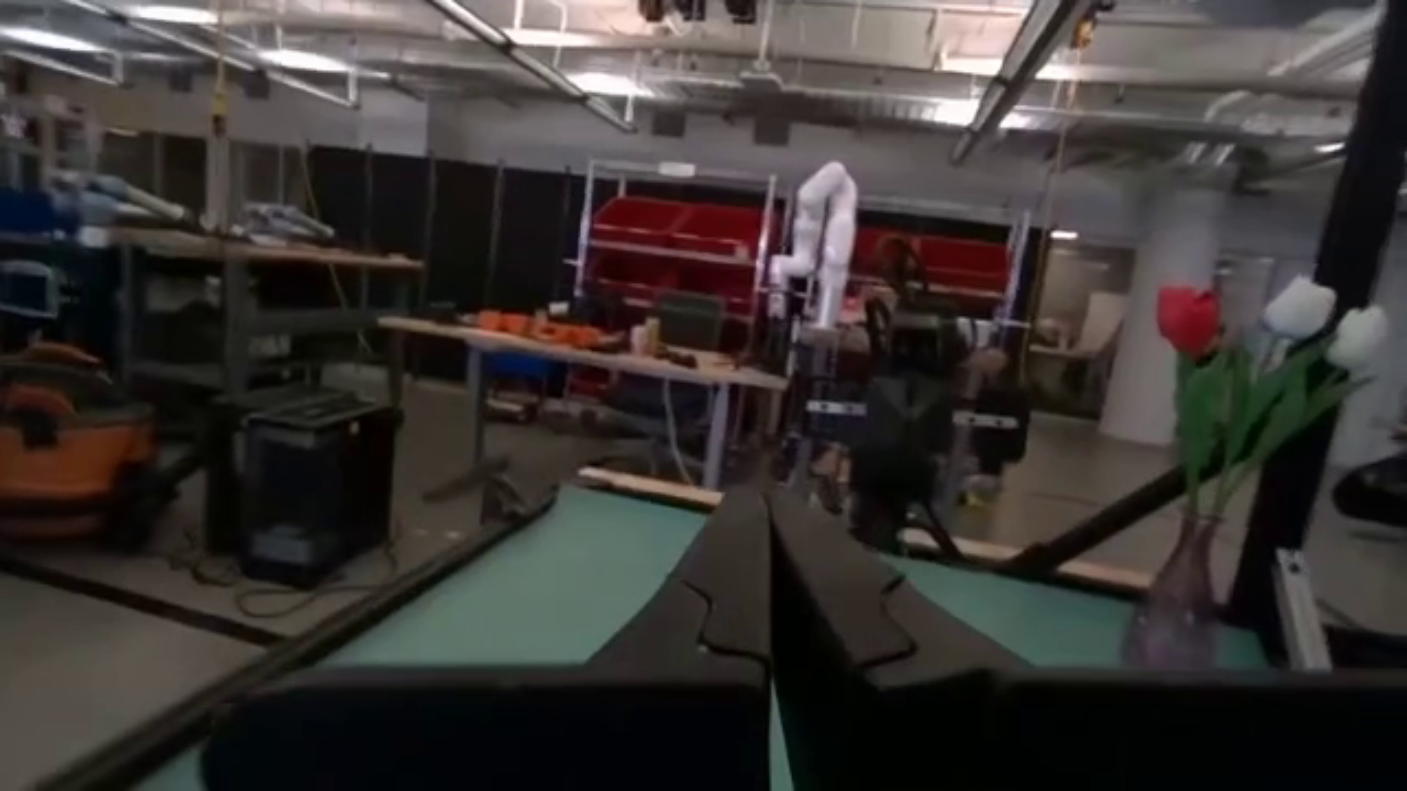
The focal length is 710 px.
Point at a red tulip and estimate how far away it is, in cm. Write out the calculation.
Position in the image: (1190, 317)
Edges: (1188, 288), (1188, 354)
Size in the image = 354 - 288 = 66 px
Physical size: about 5.1 cm
Distance from the camera = focal length * physical size / size in the image = 710 * 5.1 / 66 = 54.9 cm
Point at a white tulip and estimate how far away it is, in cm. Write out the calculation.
Position in the image: (1298, 315)
Edges: (1282, 291), (1319, 328)
Size in the image = sqrt((1319 - 1282)^2 + (328 - 291)^2) = 52 px
Physical size: about 3.8 cm
Distance from the camera = focal length * physical size / size in the image = 710 * 3.8 / 52 = 51.9 cm
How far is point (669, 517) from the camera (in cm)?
80.2
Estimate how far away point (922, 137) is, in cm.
484.1
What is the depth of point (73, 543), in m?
2.347
